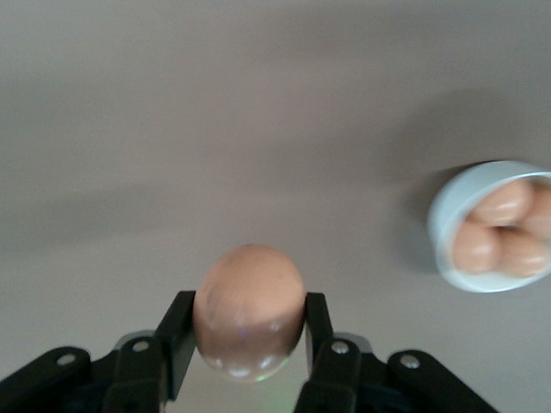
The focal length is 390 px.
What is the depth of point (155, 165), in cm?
29.9
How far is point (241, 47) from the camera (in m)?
0.266
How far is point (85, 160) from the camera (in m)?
0.291
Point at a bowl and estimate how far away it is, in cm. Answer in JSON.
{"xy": [511, 226], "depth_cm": 32.1}
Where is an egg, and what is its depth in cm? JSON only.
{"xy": [248, 310], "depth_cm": 13.5}
